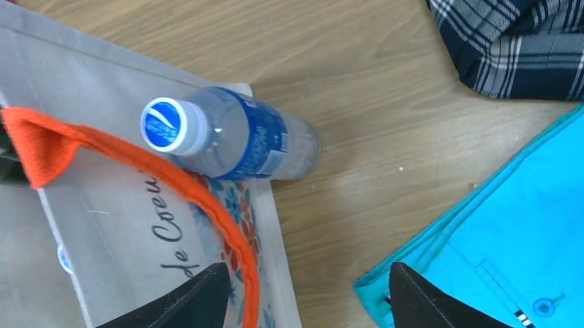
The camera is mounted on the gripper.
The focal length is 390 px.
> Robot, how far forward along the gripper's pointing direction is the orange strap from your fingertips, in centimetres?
Something like 5.9 cm.
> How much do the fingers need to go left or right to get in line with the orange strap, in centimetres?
Close to 11.8 cm to the left.
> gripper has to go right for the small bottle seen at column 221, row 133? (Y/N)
N
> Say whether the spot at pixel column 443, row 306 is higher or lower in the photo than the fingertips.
In the photo, the spot at pixel column 443, row 306 appears lower than the fingertips.
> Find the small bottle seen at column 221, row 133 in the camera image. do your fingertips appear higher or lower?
In the camera image, the fingertips appear lower than the small bottle seen at column 221, row 133.
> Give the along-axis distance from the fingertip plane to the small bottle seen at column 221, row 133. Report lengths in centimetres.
11.0 cm from the fingertips.
